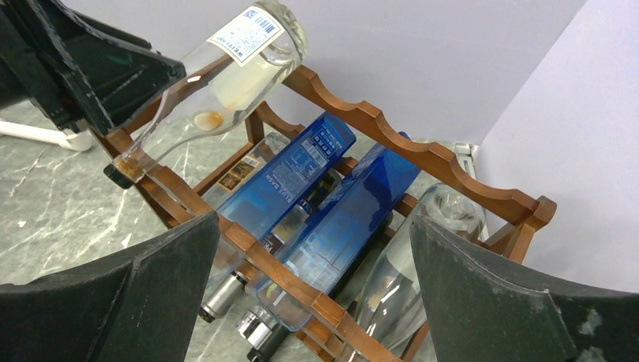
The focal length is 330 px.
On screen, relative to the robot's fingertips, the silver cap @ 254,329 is lower.
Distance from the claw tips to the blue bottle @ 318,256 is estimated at 21.1 centimeters.
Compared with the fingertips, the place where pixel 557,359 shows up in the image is lower.
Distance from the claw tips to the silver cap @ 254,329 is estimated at 21.7 centimeters.
